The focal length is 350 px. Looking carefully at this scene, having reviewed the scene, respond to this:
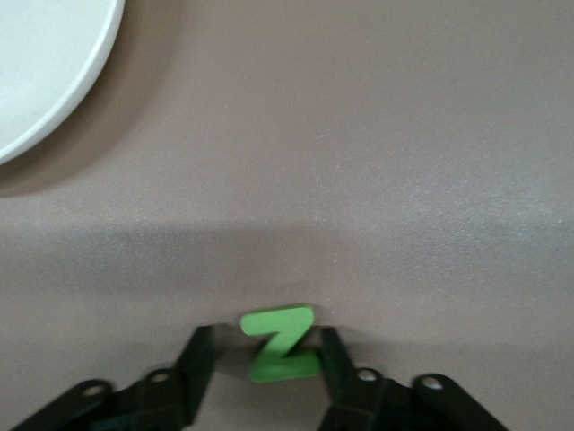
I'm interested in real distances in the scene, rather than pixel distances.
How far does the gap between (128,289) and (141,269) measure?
0.01 meters

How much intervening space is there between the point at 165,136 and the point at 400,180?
0.372 feet

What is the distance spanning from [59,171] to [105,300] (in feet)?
0.22

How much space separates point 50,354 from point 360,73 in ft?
0.65

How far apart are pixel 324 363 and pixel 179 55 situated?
0.521 feet

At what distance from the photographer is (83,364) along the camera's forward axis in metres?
0.16

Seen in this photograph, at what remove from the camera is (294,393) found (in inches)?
6.09

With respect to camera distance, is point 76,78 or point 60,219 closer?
point 76,78

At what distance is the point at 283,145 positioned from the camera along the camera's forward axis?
16.3cm

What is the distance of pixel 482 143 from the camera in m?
0.16

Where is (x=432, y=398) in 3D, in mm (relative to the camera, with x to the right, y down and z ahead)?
(41, 52, 99)

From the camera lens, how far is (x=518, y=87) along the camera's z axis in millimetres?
157

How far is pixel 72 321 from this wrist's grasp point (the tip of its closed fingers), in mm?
94

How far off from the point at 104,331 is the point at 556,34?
25.1 cm

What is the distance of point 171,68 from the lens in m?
0.17

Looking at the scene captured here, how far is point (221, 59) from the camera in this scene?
16.8cm

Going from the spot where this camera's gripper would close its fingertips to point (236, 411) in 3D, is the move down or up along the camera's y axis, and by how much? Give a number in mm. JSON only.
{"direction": "down", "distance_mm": 29}

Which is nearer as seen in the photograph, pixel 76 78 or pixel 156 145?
pixel 76 78

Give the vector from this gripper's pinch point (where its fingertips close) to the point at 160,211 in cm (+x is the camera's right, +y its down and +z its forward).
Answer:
(-5.1, -6.2, 0.2)

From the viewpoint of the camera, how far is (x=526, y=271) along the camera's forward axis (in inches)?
5.93

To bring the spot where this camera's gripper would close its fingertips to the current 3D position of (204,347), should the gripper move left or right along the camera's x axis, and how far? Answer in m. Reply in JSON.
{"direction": "left", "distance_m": 0.024}

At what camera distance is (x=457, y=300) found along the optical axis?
0.499ft

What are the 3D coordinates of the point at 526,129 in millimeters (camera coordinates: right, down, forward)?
(107, -39, 155)

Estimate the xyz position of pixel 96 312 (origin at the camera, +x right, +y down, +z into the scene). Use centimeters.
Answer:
(-9.2, 4.6, 16.5)
